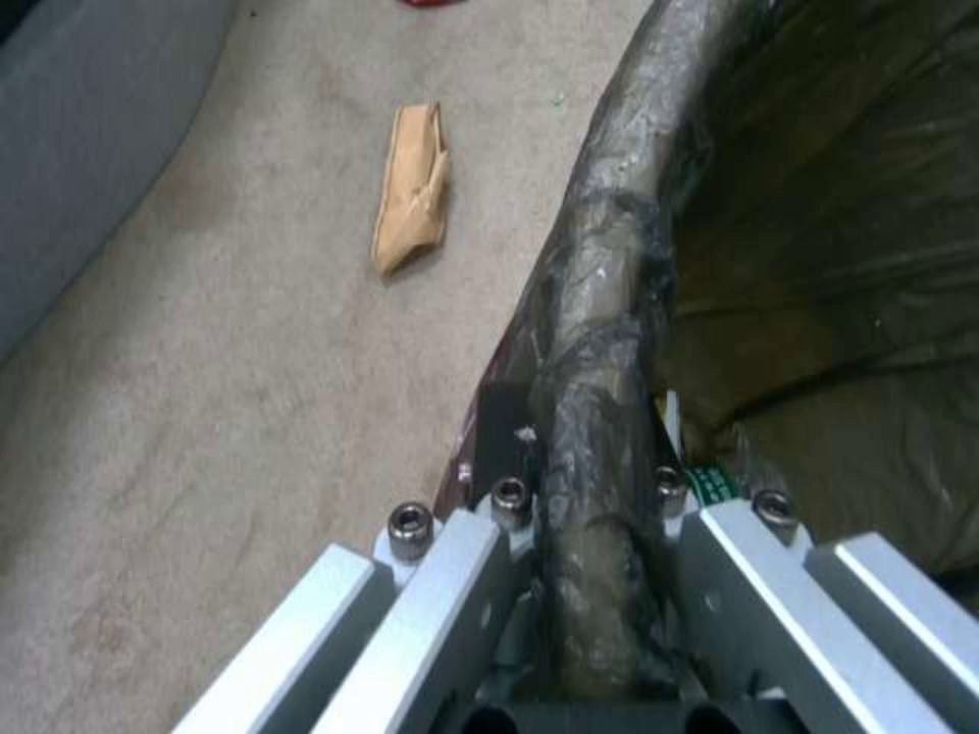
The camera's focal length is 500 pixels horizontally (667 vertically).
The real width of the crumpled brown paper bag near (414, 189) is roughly 7.6 centimetres.
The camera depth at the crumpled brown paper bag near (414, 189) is 57.8 centimetres.
